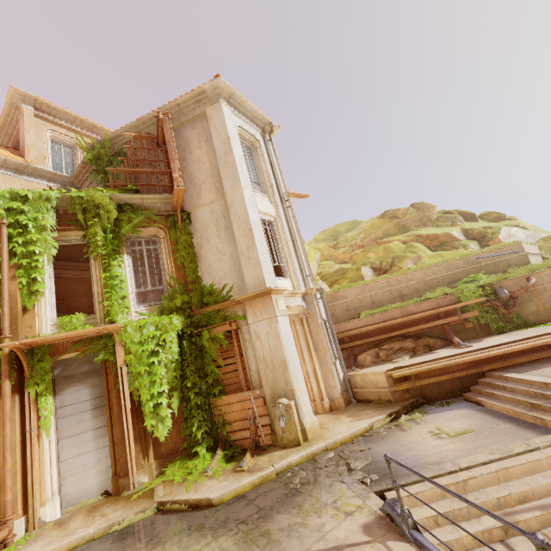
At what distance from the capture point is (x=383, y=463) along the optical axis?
5.97m

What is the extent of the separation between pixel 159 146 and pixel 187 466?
449 inches

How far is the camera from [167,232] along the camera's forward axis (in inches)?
406

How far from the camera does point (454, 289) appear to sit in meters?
11.9

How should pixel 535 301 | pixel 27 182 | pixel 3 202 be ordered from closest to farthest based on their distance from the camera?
pixel 3 202
pixel 535 301
pixel 27 182

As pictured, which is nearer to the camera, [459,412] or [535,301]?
[459,412]

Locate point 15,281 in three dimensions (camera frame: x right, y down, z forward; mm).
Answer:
(-7379, 184, 7832)

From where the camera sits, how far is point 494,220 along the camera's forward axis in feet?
79.3

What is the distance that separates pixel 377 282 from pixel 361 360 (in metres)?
4.07

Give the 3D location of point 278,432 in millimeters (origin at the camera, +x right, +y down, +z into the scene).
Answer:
(85, 4458, 7816)

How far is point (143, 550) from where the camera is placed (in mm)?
5062

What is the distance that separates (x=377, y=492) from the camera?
5070mm

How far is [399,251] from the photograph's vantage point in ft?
68.8

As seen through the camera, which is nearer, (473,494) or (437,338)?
(473,494)

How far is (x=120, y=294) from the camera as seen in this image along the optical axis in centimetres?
898

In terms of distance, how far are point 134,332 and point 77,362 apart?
1745mm

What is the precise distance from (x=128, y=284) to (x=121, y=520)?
6274mm

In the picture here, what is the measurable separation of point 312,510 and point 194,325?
615cm

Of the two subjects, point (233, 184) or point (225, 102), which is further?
point (225, 102)

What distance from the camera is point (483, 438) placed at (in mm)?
5934

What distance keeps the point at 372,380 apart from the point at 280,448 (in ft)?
13.1

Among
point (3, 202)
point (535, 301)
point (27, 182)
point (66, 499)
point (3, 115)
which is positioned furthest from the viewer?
point (3, 115)

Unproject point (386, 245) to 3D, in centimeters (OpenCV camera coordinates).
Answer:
(883, -237, 2198)
